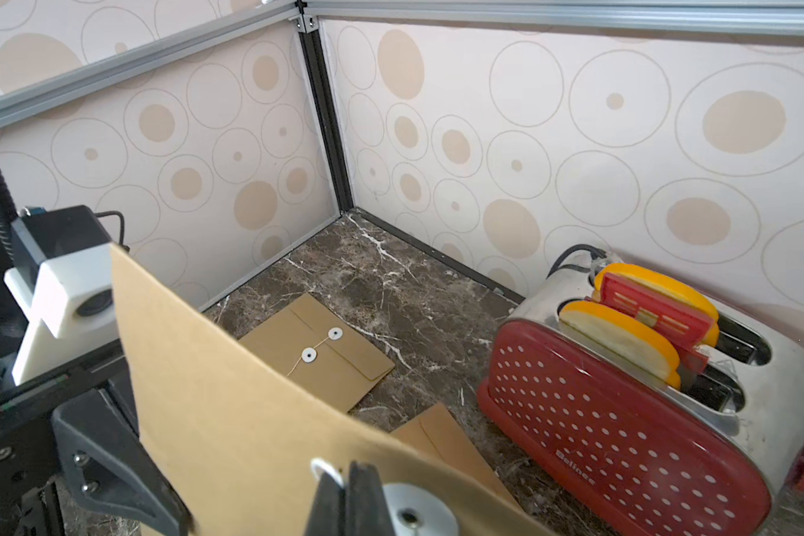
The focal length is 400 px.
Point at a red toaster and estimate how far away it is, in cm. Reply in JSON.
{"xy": [683, 462], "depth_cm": 32.5}
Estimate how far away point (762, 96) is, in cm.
36.0
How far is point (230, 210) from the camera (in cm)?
83.3
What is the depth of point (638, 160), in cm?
46.6
